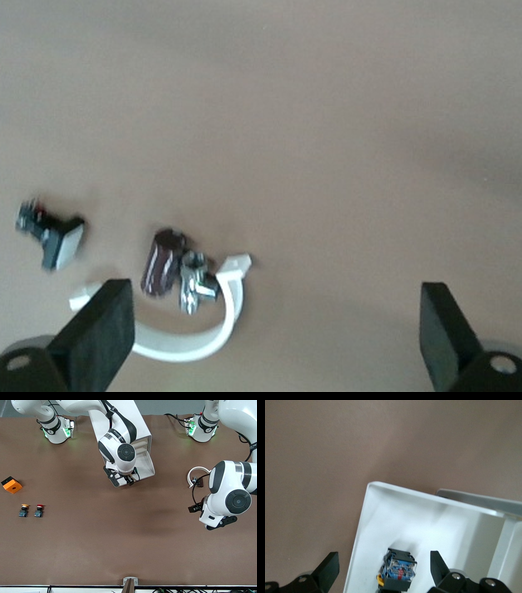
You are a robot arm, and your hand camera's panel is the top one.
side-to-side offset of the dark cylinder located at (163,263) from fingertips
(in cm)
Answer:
Should be 12.0 centimeters left.
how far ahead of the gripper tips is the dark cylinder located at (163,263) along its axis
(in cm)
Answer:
Still 26.6 centimeters.
